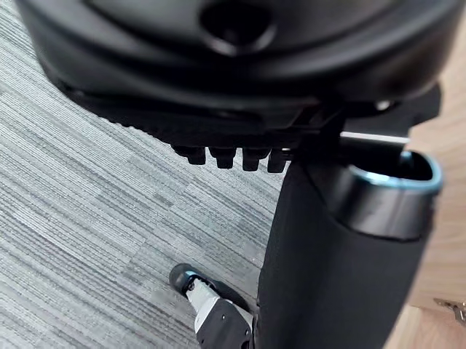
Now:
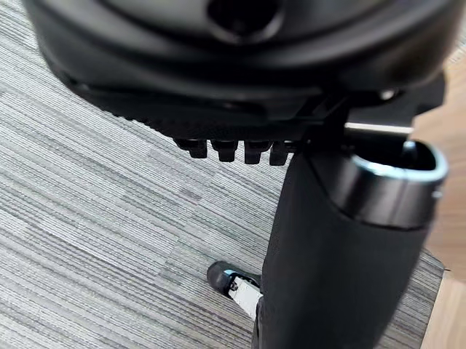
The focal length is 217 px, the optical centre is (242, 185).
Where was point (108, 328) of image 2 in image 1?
[64, 321]
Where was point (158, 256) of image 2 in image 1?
[123, 255]
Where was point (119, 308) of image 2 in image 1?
[77, 302]
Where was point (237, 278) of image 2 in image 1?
[196, 280]
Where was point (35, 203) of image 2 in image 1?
[13, 194]
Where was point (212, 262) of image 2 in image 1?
[176, 264]
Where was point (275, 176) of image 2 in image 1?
[244, 191]
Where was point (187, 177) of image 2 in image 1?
[162, 184]
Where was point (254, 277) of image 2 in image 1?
[213, 281]
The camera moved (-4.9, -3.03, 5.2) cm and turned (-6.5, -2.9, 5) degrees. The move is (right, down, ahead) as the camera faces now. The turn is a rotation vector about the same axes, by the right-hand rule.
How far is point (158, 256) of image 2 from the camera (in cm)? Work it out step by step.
In image 1: (123, 255)
Lens distortion: small
Without the rotation = (123, 255) rotated by (6.5, 2.9, -5) degrees = (145, 236)
Shift in y = 236 - 256 = -20 px
Pixels from centre = 236 - 185 = 51 px
Depth = (focal length · move down - pixels from centre · move ahead) / shift = (217 · (-3.03) - 51 · 5.2) / (-20) = (-657.51 - 265.2) / (-20) = -922.71 / (-20) = 46.1 cm
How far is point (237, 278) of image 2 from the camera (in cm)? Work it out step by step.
In image 1: (196, 280)
Lens distortion: small
Without the rotation = (196, 280) rotated by (6.5, 2.9, -5) degrees = (216, 254)
Shift in y = 254 - 278 = -24 px
Pixels from centre = 254 - 185 = 69 px
Depth = (focal length · move down - pixels from centre · move ahead) / shift = (217 · (-3.03) - 69 · 5.2) / (-24) = (-657.51 - 358.8) / (-24) = -1016.31 / (-24) = 42.3 cm
